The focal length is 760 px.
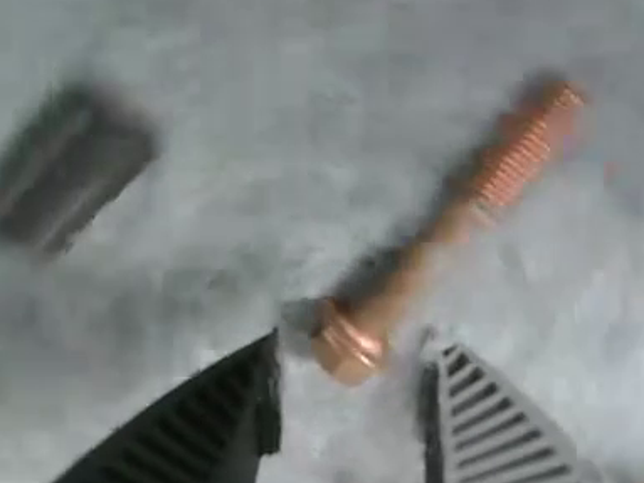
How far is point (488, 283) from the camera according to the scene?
0.17 meters

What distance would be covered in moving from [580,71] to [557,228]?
0.03 meters

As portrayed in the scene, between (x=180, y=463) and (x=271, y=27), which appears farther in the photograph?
(x=271, y=27)

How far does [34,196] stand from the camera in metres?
0.15

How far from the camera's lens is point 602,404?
0.19 m

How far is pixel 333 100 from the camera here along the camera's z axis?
0.476 ft

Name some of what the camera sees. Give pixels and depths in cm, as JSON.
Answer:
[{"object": "threaded copper bolt", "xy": [463, 207], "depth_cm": 15.6}]

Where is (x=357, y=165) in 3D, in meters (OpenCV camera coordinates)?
(0.007, -0.015, 0.152)

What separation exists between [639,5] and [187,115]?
0.283 ft

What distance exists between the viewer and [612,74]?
14.7 cm

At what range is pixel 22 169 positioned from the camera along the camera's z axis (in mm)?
145

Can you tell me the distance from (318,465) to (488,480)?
0.10m

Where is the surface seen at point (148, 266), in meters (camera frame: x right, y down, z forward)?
(-0.037, 0.005, 0.159)

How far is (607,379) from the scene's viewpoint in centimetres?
18.3

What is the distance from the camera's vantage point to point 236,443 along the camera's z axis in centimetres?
10.8

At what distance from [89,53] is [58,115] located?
14 millimetres

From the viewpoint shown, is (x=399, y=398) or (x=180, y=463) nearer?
(x=180, y=463)

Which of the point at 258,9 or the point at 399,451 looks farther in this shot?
the point at 399,451
